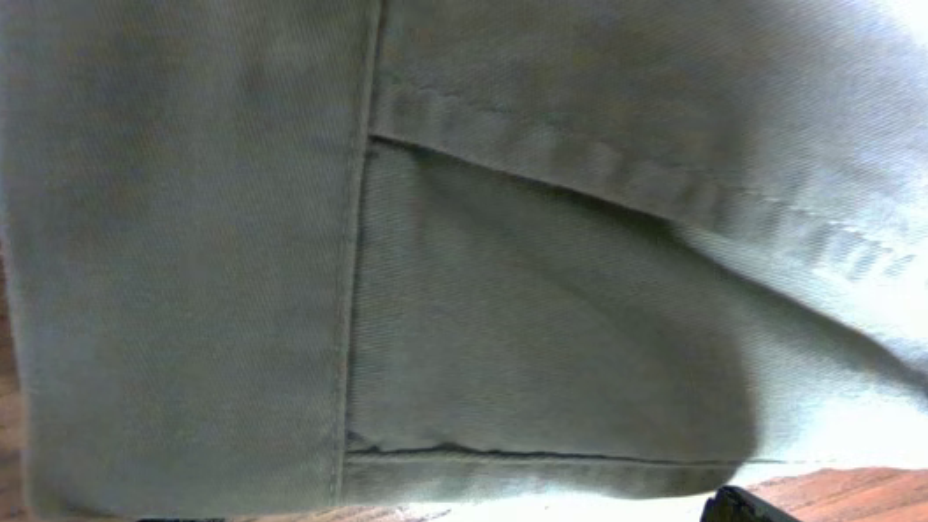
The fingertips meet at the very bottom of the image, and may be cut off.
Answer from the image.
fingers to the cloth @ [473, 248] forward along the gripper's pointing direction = 1 centimeter
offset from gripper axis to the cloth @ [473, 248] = 0 centimeters right, 4 centimeters up
